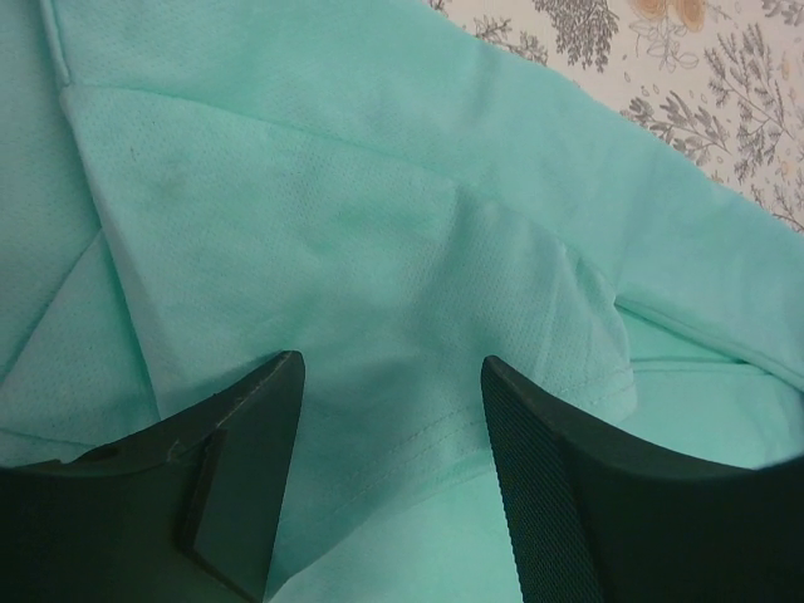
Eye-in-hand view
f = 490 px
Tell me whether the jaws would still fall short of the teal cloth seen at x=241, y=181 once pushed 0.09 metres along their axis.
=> No
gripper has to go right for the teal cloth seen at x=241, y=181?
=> No
